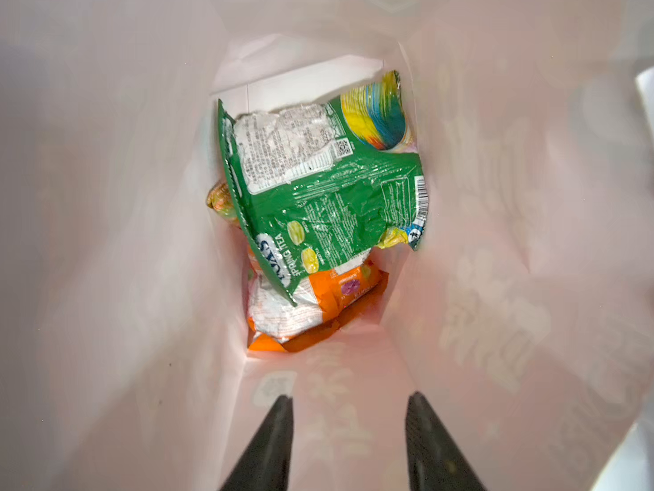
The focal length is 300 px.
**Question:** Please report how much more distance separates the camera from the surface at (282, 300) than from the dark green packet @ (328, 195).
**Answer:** 3.4 cm.

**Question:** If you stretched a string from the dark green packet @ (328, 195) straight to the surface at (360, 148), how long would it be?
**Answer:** 4.1 cm.

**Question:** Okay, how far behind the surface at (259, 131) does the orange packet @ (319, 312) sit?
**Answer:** 5.0 cm.

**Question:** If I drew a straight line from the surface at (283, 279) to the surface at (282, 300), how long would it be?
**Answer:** 3.2 cm.

